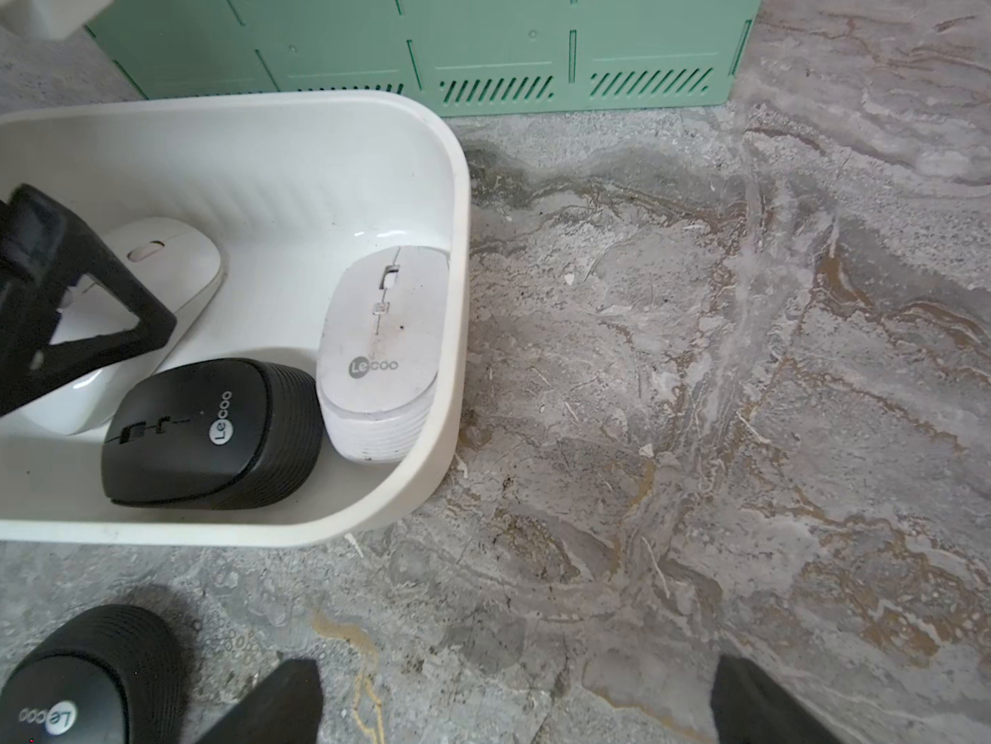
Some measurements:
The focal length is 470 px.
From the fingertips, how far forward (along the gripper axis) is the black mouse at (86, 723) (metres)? Around 0.037 m
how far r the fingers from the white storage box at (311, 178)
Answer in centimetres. Around 22.5 cm
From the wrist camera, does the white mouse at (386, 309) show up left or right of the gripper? Left
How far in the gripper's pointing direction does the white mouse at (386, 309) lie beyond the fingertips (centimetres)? Around 13.5 cm
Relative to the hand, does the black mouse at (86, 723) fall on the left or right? Left
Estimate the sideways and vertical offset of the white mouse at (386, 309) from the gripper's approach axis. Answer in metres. 0.059 m to the left, 0.035 m up
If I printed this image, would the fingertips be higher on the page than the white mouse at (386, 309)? No
